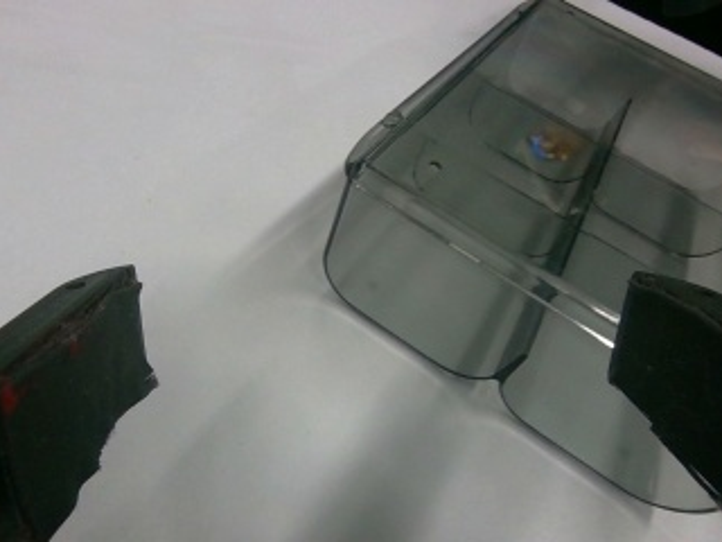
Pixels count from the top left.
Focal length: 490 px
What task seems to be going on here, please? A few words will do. Handling a clear plastic container
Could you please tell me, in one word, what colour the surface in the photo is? White
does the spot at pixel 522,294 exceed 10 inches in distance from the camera No.
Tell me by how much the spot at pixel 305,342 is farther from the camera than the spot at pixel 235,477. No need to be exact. 1 inch farther.
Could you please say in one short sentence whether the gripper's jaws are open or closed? The gripper's jaws are open, with a wide gap between them.
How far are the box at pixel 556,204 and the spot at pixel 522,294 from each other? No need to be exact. Straight line: 4 inches.
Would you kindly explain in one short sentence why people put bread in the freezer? Freezing bread slows mould and staling, so it keeps for longer.
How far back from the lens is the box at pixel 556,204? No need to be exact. That's 8 inches.
